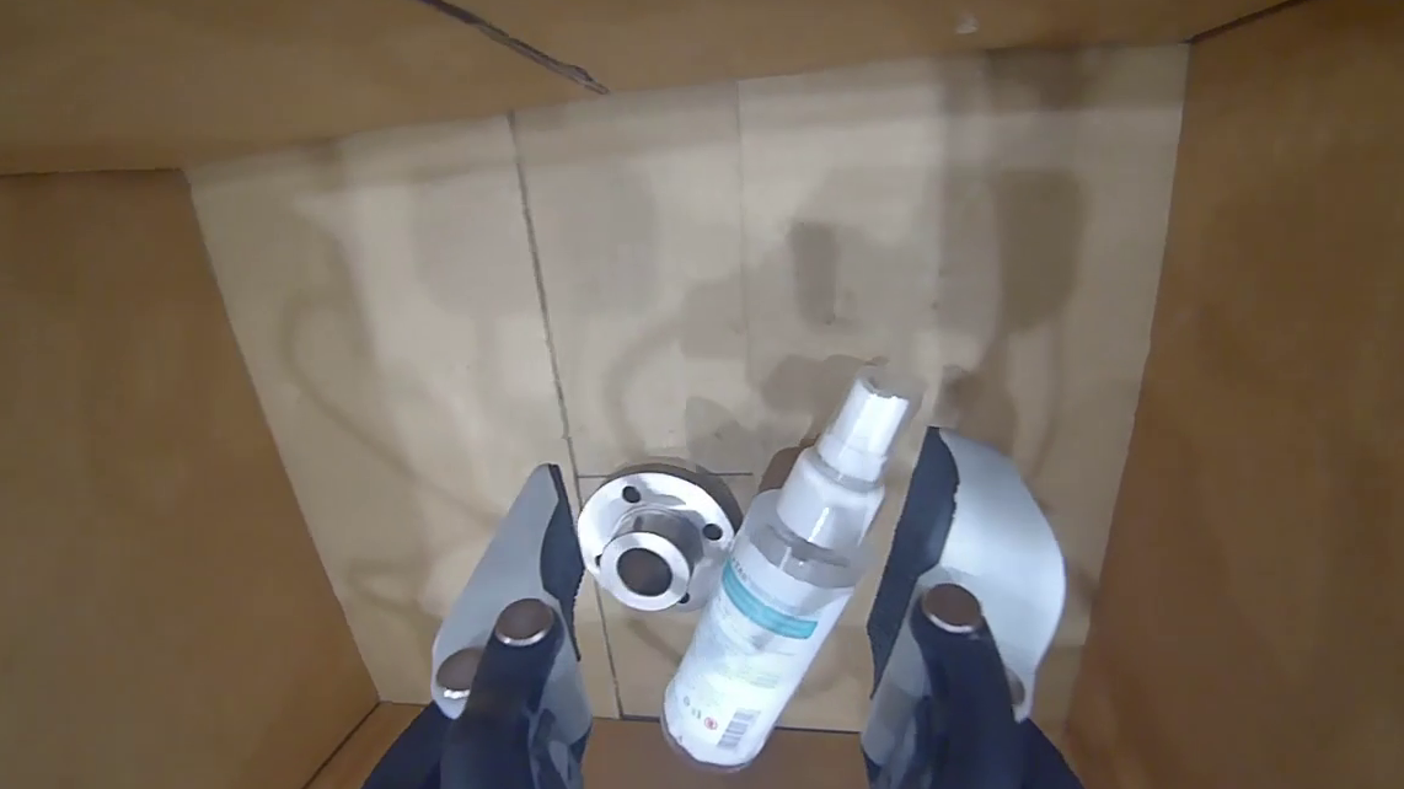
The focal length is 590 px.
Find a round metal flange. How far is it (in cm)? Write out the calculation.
Location: (654, 547)
Endpoints: (620, 602), (684, 468)
Apparent size = √((684 - 620)² + (602 - 468)²) = 148 px
Real size ≈ 5.2 cm
Distance from the camera = focal length · real size / apparent size = 590 · 5.2 / 148 = 20.7 cm
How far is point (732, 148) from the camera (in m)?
0.17
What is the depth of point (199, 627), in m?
0.20
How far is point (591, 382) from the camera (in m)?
0.20
